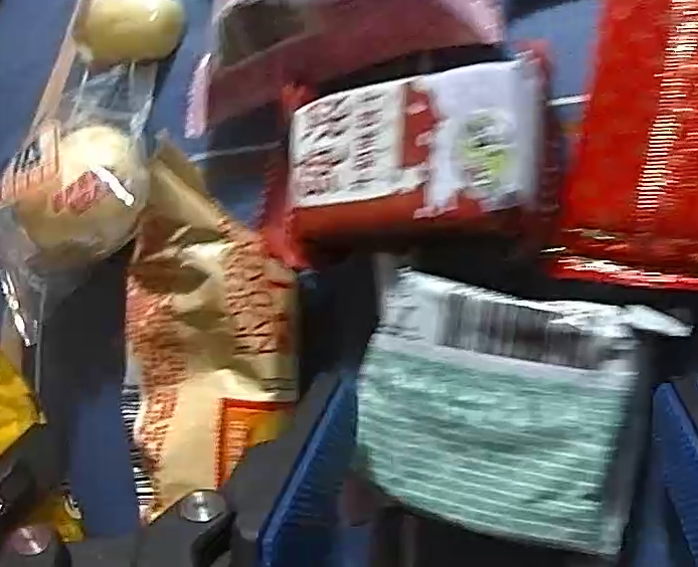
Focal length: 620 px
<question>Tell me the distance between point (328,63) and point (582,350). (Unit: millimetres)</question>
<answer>111</answer>
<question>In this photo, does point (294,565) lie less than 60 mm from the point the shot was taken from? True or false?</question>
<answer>False</answer>
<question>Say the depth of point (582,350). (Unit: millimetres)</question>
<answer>110</answer>
